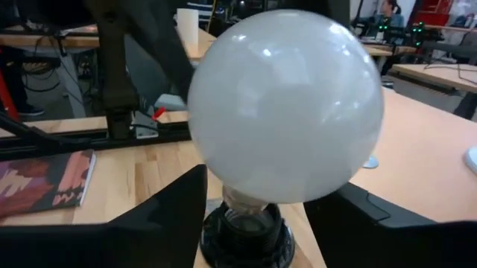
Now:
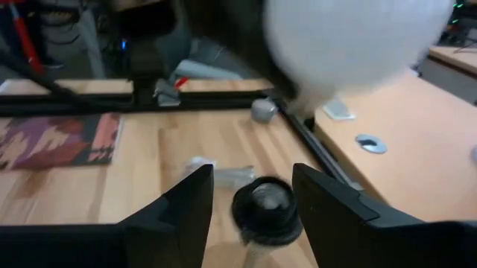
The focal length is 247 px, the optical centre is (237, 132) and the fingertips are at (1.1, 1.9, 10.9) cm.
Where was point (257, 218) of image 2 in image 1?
[235, 247]
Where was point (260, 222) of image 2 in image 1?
[240, 251]
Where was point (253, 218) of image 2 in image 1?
[229, 249]
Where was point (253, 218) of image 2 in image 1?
[230, 248]
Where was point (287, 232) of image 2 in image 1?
[279, 256]
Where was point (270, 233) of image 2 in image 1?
[258, 262]
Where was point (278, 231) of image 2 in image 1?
[267, 259]
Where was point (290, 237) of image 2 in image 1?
[285, 261]
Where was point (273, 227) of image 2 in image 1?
[259, 254]
